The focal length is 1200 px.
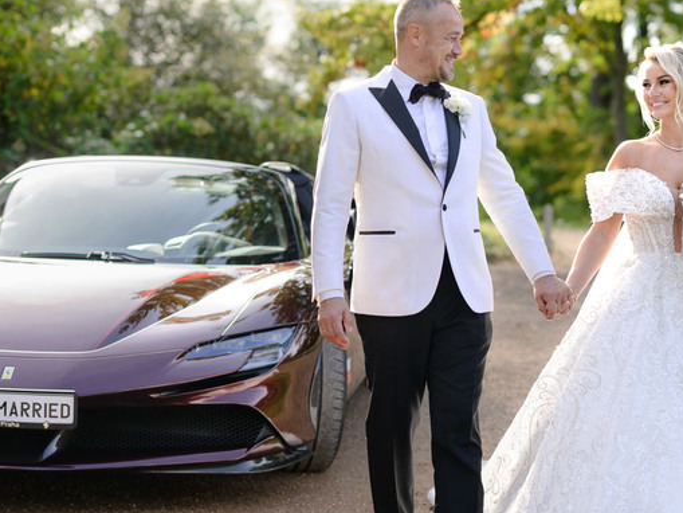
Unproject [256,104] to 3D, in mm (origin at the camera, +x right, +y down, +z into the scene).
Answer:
(-1488, -2693, 21282)

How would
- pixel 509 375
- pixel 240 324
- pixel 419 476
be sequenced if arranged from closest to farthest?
pixel 240 324
pixel 419 476
pixel 509 375

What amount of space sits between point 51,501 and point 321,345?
4.15ft

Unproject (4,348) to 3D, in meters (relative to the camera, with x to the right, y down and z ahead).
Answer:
(-1.28, 0.35, 4.64)

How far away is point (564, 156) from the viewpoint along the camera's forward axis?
33.9 meters

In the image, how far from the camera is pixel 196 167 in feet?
21.6

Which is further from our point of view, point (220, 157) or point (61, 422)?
point (220, 157)

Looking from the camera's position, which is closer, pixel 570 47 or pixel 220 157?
pixel 220 157

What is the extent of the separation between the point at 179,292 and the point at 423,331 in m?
1.52

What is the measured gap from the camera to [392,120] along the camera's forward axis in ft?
12.8

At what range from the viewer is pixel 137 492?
16.9 feet

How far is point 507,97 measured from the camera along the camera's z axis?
40.1m

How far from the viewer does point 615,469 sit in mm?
3886

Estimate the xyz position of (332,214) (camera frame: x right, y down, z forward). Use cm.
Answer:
(-3, -14, 387)

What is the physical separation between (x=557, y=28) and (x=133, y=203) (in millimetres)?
11499

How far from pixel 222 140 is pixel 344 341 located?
13.6m

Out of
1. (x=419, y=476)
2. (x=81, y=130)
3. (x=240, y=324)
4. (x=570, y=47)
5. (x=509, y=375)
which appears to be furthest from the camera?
(x=570, y=47)

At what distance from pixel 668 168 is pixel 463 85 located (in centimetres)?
1508

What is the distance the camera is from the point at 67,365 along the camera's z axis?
4580 mm

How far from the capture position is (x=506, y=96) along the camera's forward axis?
40.0 meters

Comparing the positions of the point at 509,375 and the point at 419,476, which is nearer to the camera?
the point at 419,476

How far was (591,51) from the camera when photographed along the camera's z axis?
68.5 ft

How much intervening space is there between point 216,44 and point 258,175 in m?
22.4
